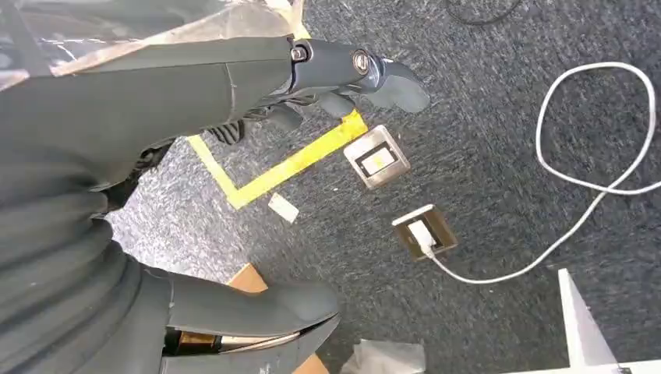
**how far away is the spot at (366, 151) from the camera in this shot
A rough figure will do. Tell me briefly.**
The camera is 0.75 metres from the spot at (366, 151).

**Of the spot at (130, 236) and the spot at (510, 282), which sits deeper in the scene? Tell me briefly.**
The spot at (130, 236) is the farther one.

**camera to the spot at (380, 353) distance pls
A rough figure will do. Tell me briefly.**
About 0.96 metres from the camera.

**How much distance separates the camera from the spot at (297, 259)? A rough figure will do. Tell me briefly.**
0.97 metres or so.

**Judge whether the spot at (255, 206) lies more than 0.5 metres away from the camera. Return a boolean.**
true

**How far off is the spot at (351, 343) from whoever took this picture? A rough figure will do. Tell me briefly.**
Approximately 1.02 metres.

